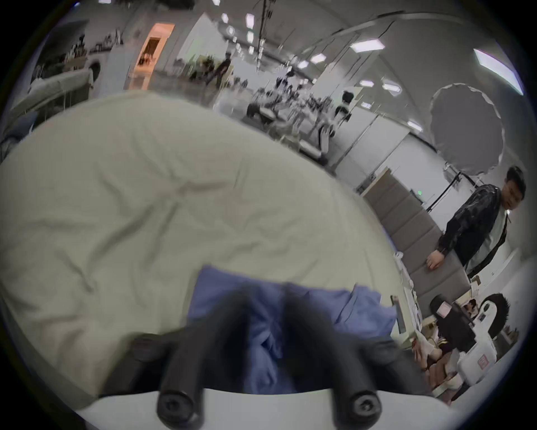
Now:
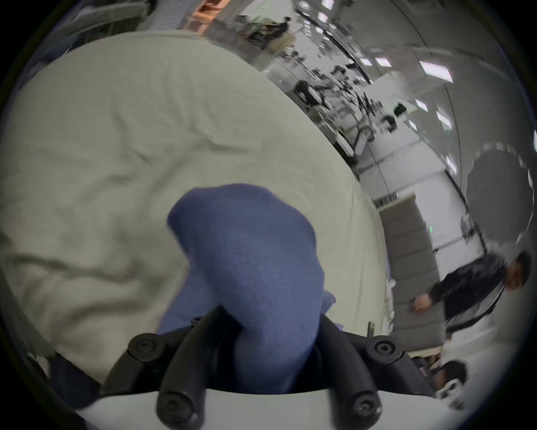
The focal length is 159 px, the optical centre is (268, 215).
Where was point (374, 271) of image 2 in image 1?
[377, 250]
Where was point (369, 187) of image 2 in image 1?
[346, 178]
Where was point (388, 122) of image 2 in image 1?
[341, 113]
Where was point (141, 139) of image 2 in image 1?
[133, 196]
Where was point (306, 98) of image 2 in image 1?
[261, 118]
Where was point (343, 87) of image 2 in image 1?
[290, 96]
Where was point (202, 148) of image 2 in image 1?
[187, 191]
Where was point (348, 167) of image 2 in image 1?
[319, 168]
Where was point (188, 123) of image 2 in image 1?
[168, 174]
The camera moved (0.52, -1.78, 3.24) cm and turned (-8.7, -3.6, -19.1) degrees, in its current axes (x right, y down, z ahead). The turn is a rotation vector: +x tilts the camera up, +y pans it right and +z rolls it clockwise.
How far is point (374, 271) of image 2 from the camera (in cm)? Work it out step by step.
Same point in image 1: (377, 250)
Lens distortion: too large to triangulate
Depth by eye ≈ 58.6 cm
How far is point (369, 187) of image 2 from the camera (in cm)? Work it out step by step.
Same point in image 1: (346, 178)
Lens distortion: too large to triangulate
Depth by eye ≈ 270.5 cm
